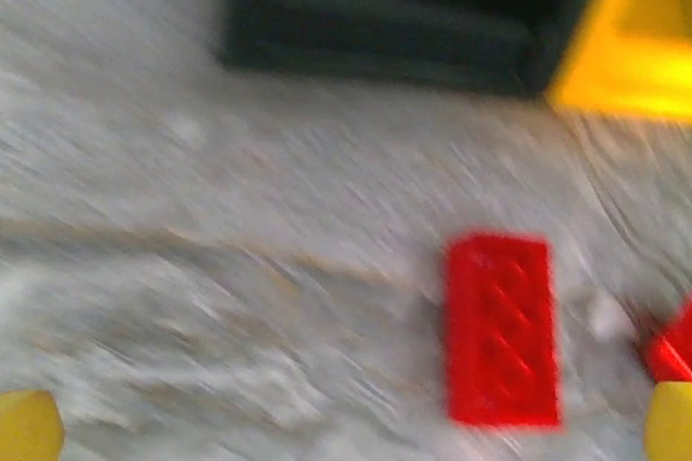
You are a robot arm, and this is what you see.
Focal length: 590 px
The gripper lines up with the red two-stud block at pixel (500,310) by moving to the right.
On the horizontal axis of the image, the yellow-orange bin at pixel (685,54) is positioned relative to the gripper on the right.
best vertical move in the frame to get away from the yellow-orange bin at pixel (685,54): down
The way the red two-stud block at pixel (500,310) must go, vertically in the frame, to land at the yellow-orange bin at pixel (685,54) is up.
